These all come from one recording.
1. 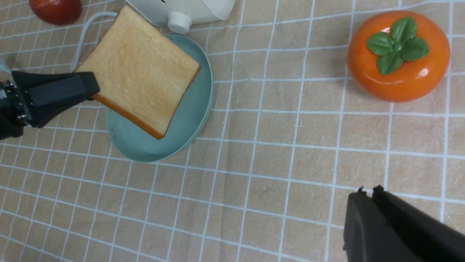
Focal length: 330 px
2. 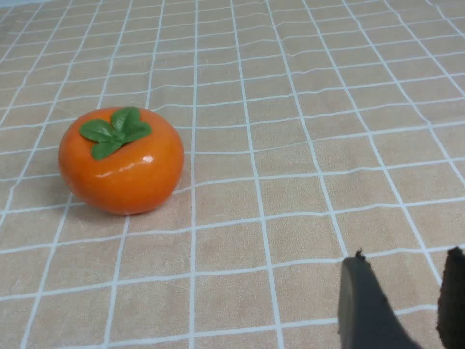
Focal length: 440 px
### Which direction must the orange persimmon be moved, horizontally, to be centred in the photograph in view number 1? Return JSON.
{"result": "left"}

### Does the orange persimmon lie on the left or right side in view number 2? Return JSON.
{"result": "left"}

